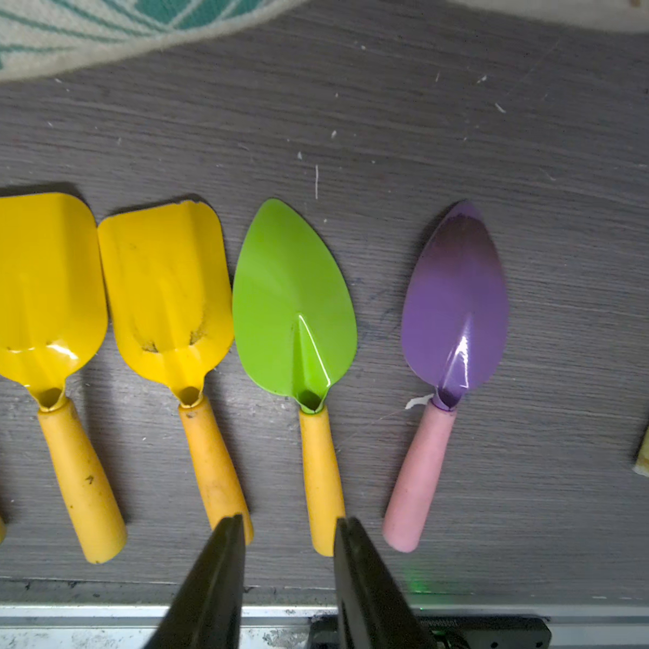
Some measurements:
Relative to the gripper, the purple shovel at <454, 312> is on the right.
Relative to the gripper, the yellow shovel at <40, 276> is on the left.
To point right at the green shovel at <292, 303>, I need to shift one centimetre left and one centimetre up.
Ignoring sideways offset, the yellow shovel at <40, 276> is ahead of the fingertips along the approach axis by eleven centimetres.
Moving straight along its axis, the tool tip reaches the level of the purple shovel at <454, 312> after eleven centimetres.
